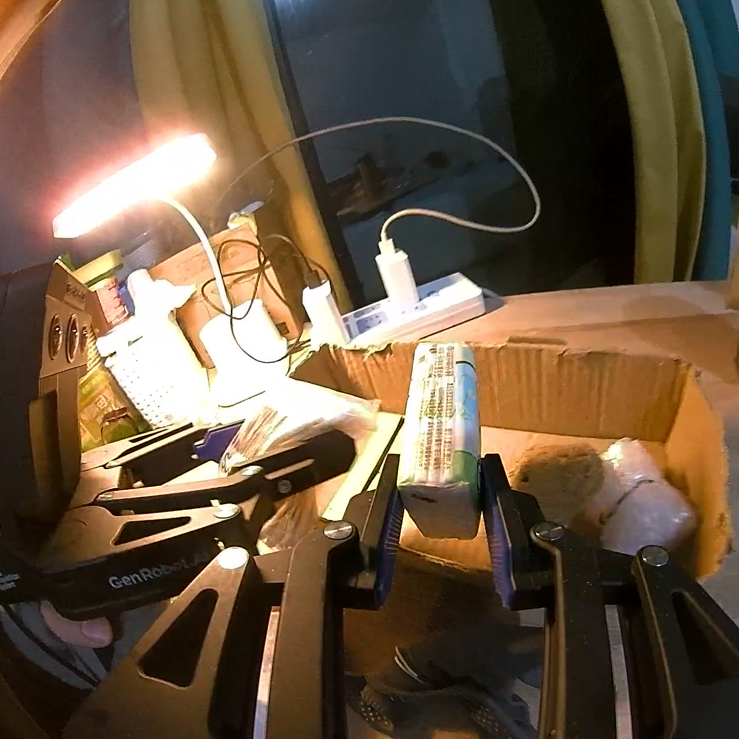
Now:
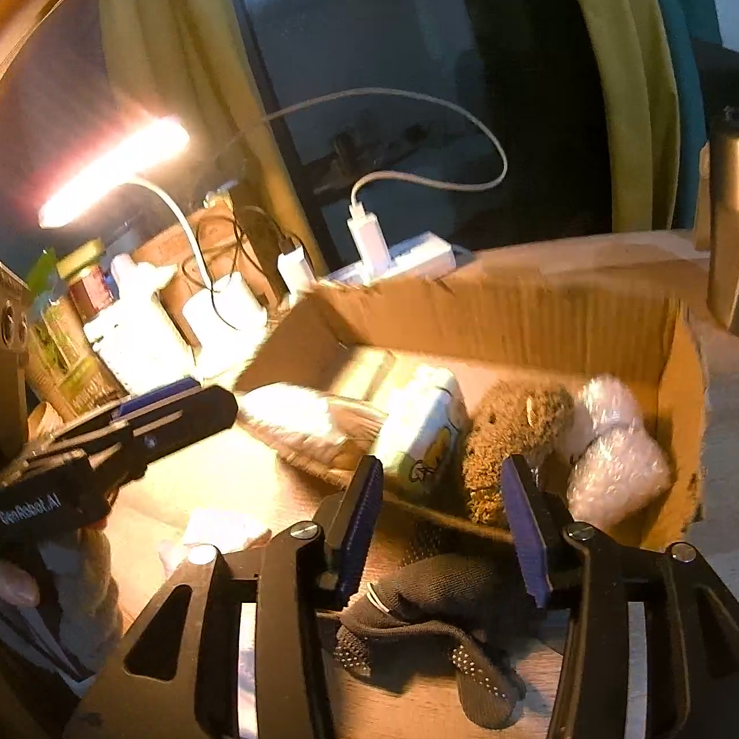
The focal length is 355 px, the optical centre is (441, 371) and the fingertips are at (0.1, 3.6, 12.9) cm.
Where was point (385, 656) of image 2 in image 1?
[409, 714]
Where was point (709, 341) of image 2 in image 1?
[731, 404]
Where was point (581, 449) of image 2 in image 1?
[610, 508]
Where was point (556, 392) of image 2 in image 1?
[587, 454]
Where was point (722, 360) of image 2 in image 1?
out of view
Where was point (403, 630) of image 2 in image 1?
[430, 693]
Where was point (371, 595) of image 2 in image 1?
[400, 661]
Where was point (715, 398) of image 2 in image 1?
[734, 464]
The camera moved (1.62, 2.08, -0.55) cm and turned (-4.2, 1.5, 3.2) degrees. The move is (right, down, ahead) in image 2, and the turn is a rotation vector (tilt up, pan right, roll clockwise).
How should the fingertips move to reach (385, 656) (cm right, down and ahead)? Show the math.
Same point in image 1: (409, 714)
Lens distortion: too large to triangulate
Depth ≈ 12.1 cm
Right of the camera ≈ -2.5 cm
Down from the camera ≈ 12.9 cm
Offset = (right, down, depth) − fingertips = (-2.5, 12.9, 12.1) − (0.1, 3.6, 12.9) = (-2.6, 9.3, -0.8) cm
Would the fingertips close on that exact spot? no
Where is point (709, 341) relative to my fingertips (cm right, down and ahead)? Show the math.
Same point in image 1: (731, 404)
Lens distortion: too large to triangulate
Depth ≈ 21.2 cm
Right of the camera ≈ 20.4 cm
Down from the camera ≈ -2.3 cm
Offset = (right, down, depth) − fingertips = (20.4, -2.3, 21.2) − (0.1, 3.6, 12.9) = (20.3, -5.9, 8.3) cm
Would the fingertips close on that exact spot? no
